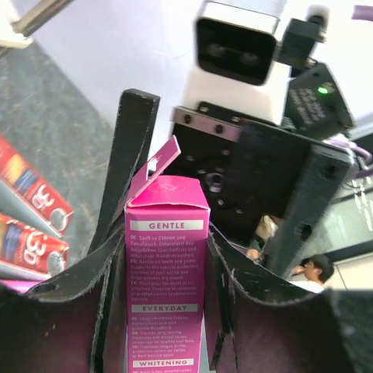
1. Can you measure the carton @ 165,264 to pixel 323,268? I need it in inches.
94.0 inches.
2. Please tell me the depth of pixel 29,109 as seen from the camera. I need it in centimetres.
50.4 centimetres.
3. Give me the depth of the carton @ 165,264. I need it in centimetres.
11.5 centimetres.
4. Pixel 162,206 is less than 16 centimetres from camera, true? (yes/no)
Yes.
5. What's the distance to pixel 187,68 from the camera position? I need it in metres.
0.706 metres.
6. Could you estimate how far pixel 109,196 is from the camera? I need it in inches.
6.5 inches.
